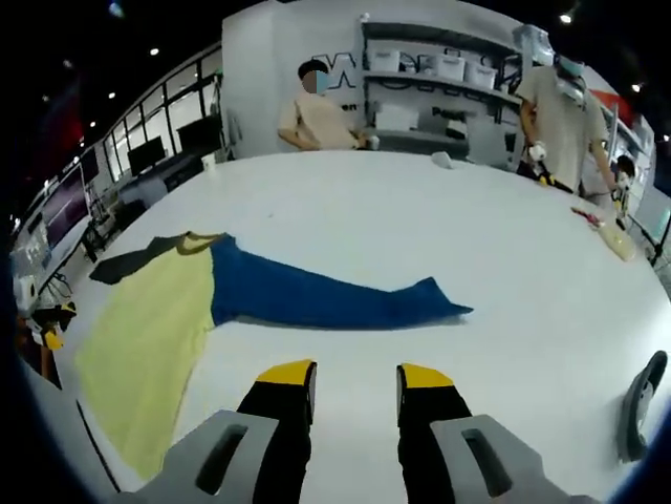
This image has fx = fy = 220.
Judge whether pixel [482, 363] lies more than 3 inches away from the camera.

Yes

Pixel [484, 299] is how far from the camera (inches)? Tell me briefly.

Estimated at 8.1 inches.

How long would a straight line from pixel [243, 202] to pixel [355, 345] be (inches)? Tell me briefly.

roughly 21.0 inches

Measure how far pixel [383, 175] and pixel [516, 328] are from each other. Give it in inches. Answer in a sentence.

They're about 16.6 inches apart.

Give me the depth of pixel [516, 328]. Give it in inches. Answer in a sentence.

I'd estimate 6.7 inches.

what is distance of pixel [369, 312] to the camera
Give it in inches. Tell me briefly.

Estimated at 9.0 inches.

how far pixel [482, 363] from pixel [369, 312]
Give it in inches. Tell me briefly.

Best guess: 5.0 inches.

